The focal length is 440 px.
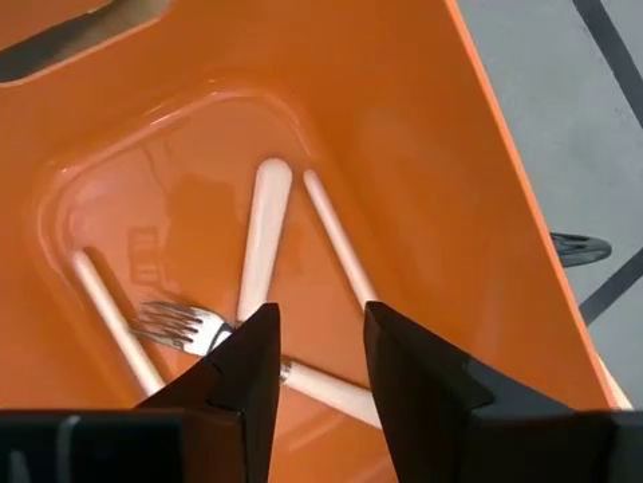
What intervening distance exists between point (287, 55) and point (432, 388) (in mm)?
154

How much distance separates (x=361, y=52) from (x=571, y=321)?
0.114 meters

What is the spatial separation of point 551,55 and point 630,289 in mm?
762

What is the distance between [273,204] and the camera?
22.9cm

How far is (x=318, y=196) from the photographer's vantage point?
227 millimetres

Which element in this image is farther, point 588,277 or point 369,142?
point 588,277

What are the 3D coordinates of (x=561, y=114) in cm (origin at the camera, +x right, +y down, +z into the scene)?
(68.7, -36.4, 130.6)

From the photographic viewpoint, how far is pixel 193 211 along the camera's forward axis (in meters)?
0.220

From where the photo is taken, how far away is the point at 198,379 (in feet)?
0.212

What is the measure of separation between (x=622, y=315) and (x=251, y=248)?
1.577 m

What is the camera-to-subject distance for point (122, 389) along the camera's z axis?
0.215 metres

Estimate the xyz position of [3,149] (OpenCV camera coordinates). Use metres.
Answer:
(-0.118, -0.034, 0.151)

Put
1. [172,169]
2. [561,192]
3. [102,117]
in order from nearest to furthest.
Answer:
[102,117] < [172,169] < [561,192]

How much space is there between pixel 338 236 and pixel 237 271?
56mm

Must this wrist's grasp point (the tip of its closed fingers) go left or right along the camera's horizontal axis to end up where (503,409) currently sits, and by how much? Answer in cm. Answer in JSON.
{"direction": "right", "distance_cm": 2.3}

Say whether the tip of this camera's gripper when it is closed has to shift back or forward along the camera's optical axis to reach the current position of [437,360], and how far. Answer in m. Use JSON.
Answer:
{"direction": "back", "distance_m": 0.034}

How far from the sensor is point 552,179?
132.0 cm

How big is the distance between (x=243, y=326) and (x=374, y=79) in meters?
0.113

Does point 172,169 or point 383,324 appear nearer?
point 383,324

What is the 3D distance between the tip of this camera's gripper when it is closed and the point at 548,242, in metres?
0.076

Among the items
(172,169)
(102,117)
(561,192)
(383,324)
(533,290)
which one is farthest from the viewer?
(561,192)

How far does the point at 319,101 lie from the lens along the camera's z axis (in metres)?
0.205

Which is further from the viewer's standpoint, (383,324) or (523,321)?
(523,321)

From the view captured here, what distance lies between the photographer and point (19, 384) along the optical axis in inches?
6.03

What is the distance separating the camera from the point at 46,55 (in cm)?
12.4

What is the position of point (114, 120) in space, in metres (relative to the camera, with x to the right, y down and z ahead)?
(-0.092, -0.054, 0.187)

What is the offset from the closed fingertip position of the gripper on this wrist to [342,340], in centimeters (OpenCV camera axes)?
(1.0, 3.7, 13.9)
